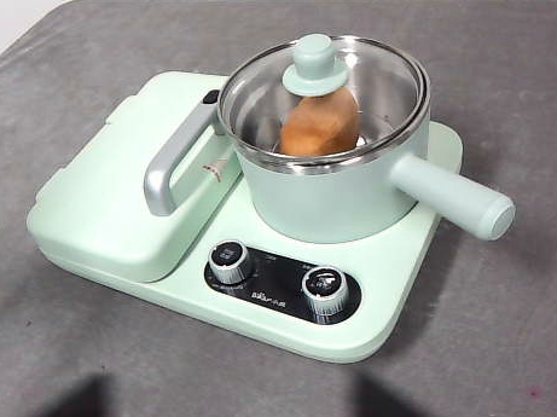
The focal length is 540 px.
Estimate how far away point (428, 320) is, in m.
0.443
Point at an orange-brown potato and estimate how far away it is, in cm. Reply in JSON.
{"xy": [323, 126], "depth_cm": 41.4}
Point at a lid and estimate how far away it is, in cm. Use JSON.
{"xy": [90, 220], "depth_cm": 49.5}
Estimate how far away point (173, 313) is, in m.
0.517
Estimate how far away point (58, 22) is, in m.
1.012
